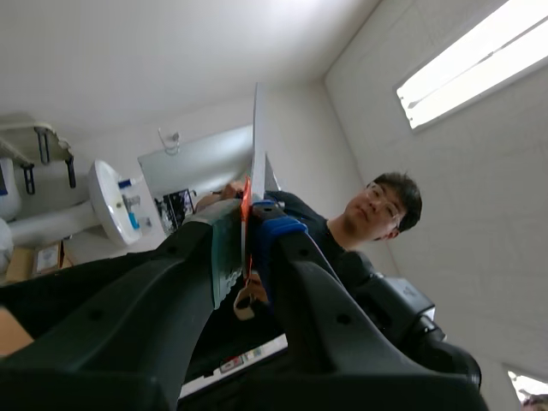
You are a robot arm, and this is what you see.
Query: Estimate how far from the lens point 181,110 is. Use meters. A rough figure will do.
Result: 2.2 m
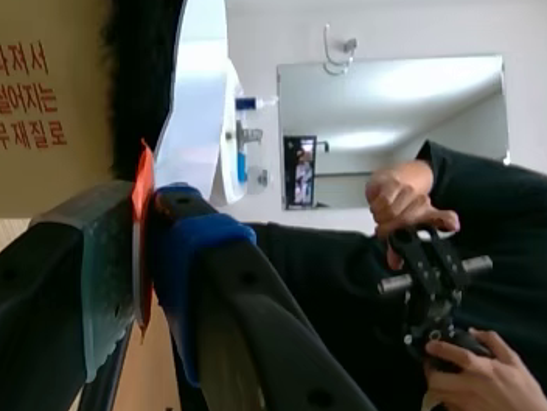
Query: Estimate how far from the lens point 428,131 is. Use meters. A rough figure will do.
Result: 2.9 m
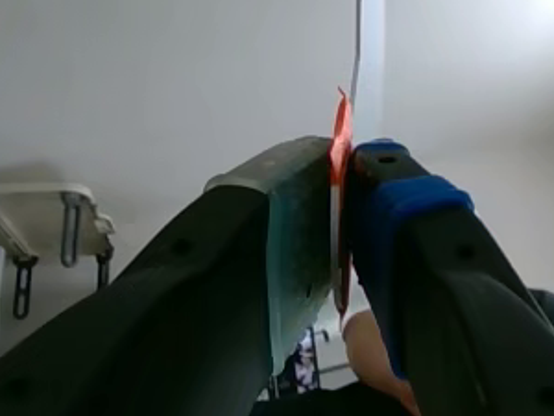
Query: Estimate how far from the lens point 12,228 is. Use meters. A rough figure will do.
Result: 2.2 m
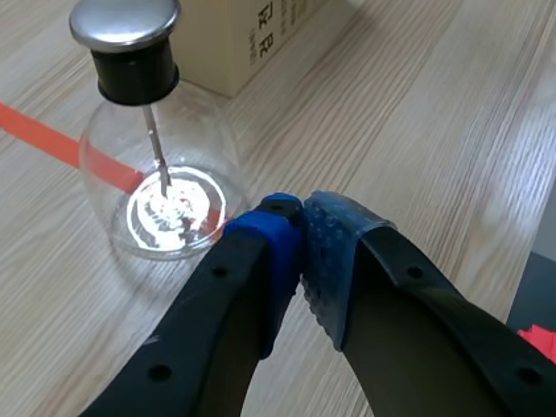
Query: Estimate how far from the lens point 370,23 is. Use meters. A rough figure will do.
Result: 0.5 m
